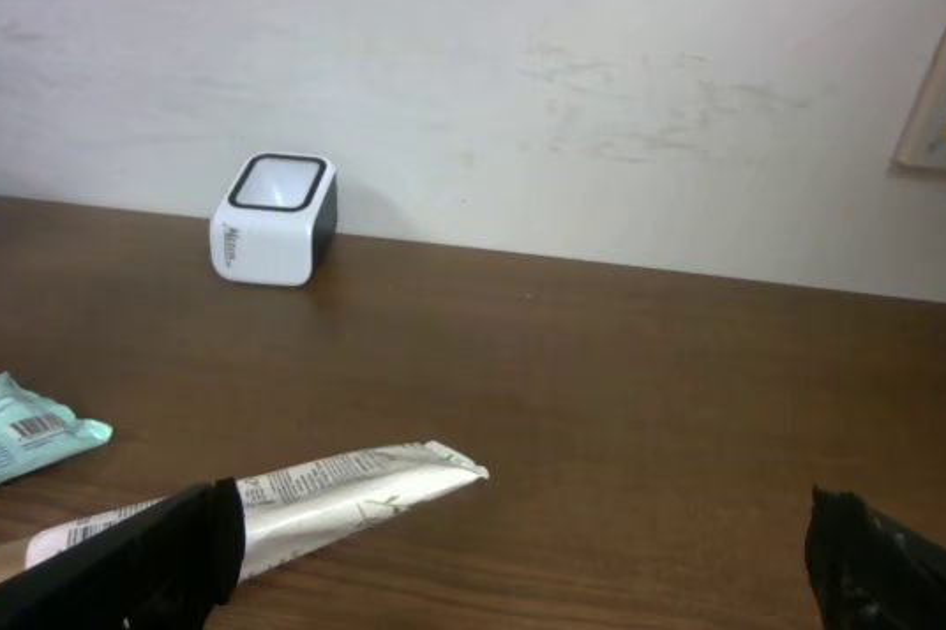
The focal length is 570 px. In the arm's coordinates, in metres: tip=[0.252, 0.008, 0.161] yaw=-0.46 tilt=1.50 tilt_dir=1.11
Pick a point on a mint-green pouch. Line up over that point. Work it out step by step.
Mint-green pouch: at (18, 433)
Where the gripper would land: below the image
Error right in the image ~ -0.251 m
Error up in the image ~ 0.165 m
Image right, in the arm's axes = (cos(yaw), sin(yaw)) = (cos(-0.46), sin(-0.46)) = (0.896, -0.444)
Image up, in the arm's axes = (-sin(yaw), cos(yaw)) = (0.444, 0.896)
Move = error right * image right + error up * image up = -0.251 * (0.896, -0.444) + 0.165 * (0.444, 0.896) = (-0.152, 0.259) m
Target = tip + move = (0.252, 0.008) + (-0.152, 0.259) = (0.100, 0.267) m
Length of the move = sqrt((-0.152)**2 + 0.259**2) = 0.300 m
Lined up to begin with (within 0.02 m)? 0.300 >= 0.02, so no
